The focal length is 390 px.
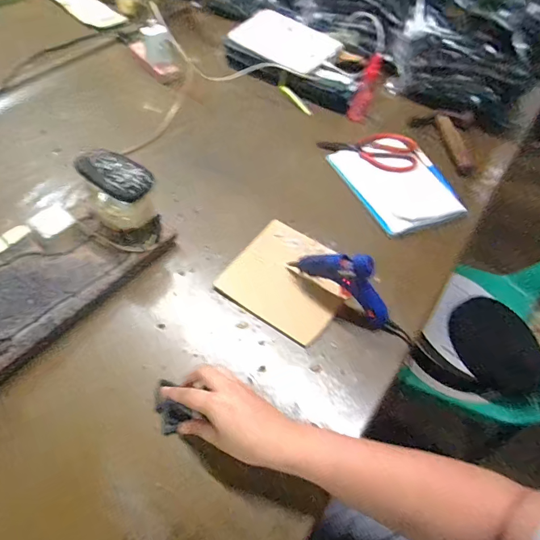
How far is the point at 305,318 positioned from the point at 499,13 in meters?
0.641

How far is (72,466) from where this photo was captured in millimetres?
373

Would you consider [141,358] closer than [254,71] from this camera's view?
Yes

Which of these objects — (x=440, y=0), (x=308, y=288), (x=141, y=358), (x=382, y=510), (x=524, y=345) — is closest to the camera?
(x=382, y=510)

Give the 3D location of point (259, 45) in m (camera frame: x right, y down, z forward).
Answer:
(-0.031, -0.503, 0.893)

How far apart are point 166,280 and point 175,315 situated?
56mm

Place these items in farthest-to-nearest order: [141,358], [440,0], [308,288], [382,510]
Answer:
[440,0], [308,288], [141,358], [382,510]

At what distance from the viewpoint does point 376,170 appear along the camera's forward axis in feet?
2.355

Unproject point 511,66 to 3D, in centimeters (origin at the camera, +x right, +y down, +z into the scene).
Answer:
(43.6, -37.0, 77.0)

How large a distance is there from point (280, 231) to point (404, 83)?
0.571m

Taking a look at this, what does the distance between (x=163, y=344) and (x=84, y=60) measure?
0.762 m

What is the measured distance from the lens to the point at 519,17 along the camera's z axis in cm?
69.9

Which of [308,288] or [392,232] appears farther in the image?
[392,232]

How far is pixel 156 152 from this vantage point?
2.198ft

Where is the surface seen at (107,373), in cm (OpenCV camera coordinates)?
(-19.3, 12.2, 43.0)

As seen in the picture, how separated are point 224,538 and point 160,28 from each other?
2.978ft

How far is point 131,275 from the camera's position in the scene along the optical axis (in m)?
0.511

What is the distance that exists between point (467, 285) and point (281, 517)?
28.54 inches

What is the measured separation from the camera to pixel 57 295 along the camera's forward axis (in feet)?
1.512

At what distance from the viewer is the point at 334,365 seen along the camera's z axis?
1.575 feet

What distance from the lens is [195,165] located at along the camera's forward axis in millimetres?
686

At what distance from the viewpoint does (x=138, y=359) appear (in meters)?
0.449

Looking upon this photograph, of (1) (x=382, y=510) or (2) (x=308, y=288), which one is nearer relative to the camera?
(1) (x=382, y=510)
